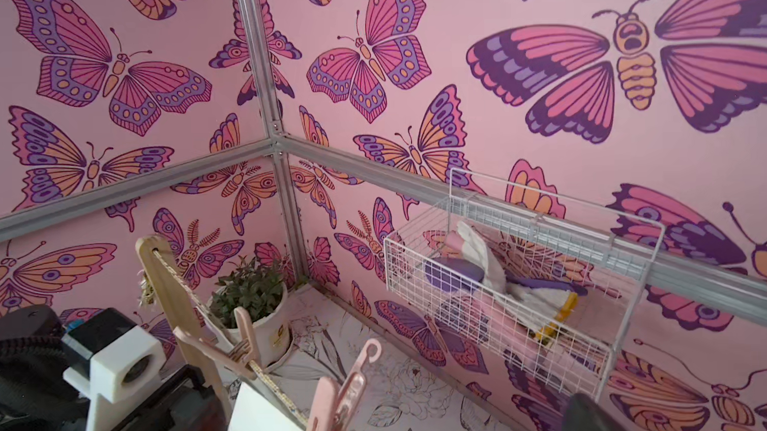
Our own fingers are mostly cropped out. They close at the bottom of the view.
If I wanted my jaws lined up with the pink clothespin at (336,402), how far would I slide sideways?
3.2 cm left or so.
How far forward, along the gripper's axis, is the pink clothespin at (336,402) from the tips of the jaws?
It's 6.3 cm.
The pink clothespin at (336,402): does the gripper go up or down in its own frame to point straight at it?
Shift down.
